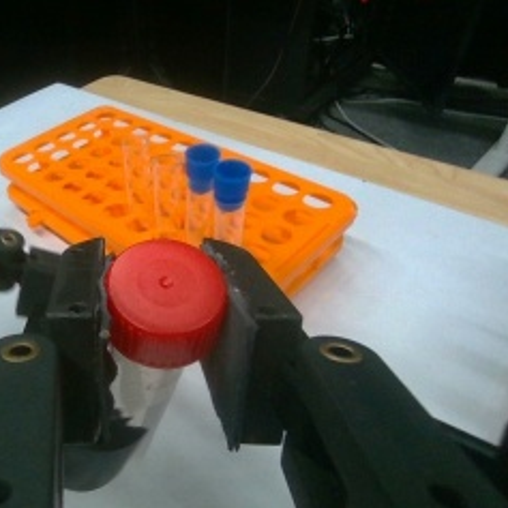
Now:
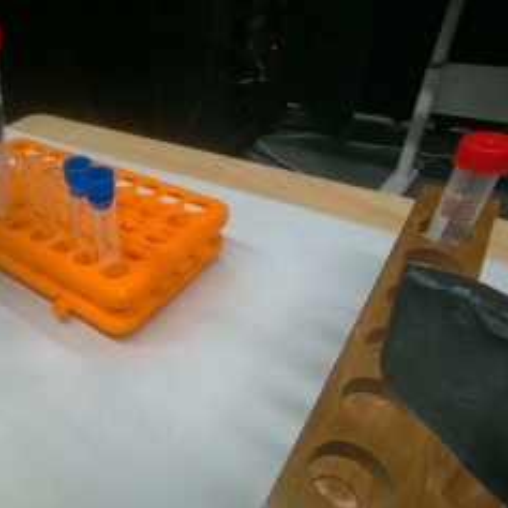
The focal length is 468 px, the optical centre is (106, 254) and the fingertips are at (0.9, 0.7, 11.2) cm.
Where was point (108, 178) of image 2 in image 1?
[244, 177]
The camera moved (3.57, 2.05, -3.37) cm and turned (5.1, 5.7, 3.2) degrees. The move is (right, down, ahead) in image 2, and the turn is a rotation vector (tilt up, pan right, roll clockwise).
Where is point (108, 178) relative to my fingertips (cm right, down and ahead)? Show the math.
Match in image 1: (244, 177)
Lens distortion: small
Without the rotation = (244, 177) rotated by (-5.1, -5.7, -3.2) degrees = (190, 215)
Parallax in x = 190 - 108 = 82 px
Pixels from centre = 190 - 106 = 84 px
Depth = (focal length · move right - pixels from centre · move ahead) / parallax = (468 · 3.57 - 84 · (-3.37)) / 82 = (1670.76 - (-283.08)) / 82 = 1953.84 / 82 = 23.8 cm
Right of the camera = (x - centre x) · depth / focal length = (108 - 106) · 23.8 / 468 = 0.1 cm
Down from the camera = (y - centre y) · depth / focal length = (178 - 254) · 23.8 / 468 = -3.9 cm
Offset = (right, down, depth) - fingertips = (0.1, -3.9, 23.8) - (0.9, 0.7, 11.2) = (-0.8, -4.6, 12.6) cm
Between the fingers? no
